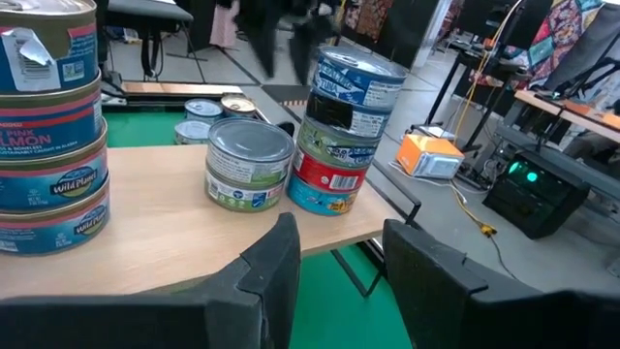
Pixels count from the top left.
Compared with the can at (48,29), the blue-labelled tin at (324,203) is, in distance from the camera, farther.
direction to move the can at (48,29) to reach the green-and-white tuna tin at (253,145), left or right: right
Considering only the image's vertical axis, the way the blue-labelled tin at (324,203) lies from the green-and-white tuna tin at (253,145) is down.
For the can at (48,29) to get to the blue-labelled tin at (324,203), it must be dragged across the image to the right.
For the can at (48,29) versus the blue-labelled tin at (324,203) in the camera frame, the vertical direction is up.
